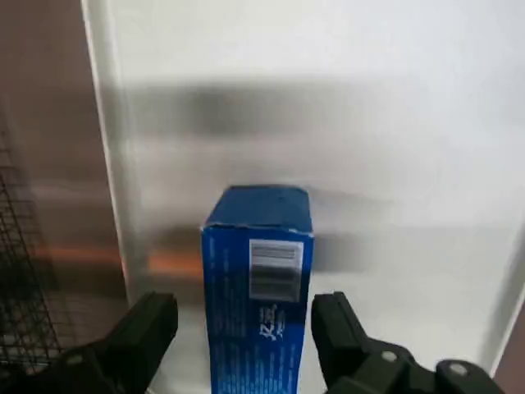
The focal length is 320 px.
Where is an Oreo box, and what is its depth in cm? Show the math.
Pixel: (257, 237)
Opposite edges: (205, 289), (308, 289)
Apparent size = 308 - 205 = 103 px
Physical size ~ 5.2 cm
Depth = focal length * physical size / apparent size = 320 * 5.2 / 103 = 16.2 cm
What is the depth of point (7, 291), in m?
0.267
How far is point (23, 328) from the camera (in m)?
0.280
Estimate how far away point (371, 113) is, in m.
0.182
